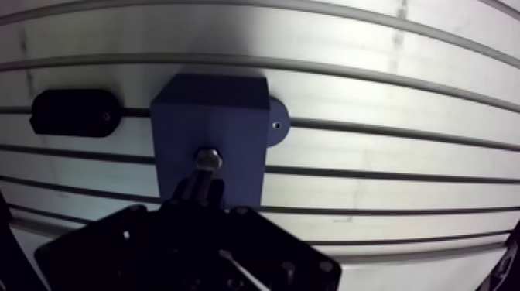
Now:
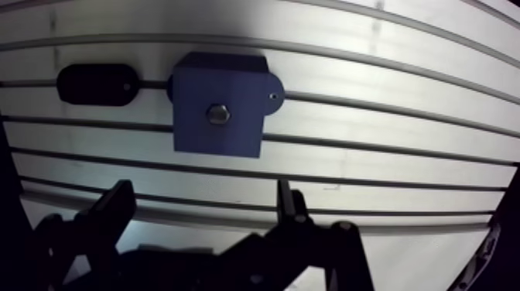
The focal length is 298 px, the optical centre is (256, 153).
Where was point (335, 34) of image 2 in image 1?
[350, 49]
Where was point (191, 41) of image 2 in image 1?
[177, 60]
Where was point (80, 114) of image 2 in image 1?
[61, 144]
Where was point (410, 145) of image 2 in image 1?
[430, 172]
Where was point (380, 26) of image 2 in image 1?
[402, 39]
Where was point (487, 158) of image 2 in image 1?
[508, 178]
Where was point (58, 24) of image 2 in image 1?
[29, 45]
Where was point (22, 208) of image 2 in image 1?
[13, 236]
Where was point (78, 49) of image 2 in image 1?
[52, 73]
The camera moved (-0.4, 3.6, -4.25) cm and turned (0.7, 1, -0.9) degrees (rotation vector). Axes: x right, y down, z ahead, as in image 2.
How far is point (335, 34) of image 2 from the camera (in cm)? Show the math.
In image 1: (350, 49)
Lens distortion: too large to triangulate
Estimated depth ≈ 26.7 cm
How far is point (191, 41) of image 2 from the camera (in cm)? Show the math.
In image 1: (177, 60)
Lens distortion: too large to triangulate
Estimated depth ≈ 27.7 cm
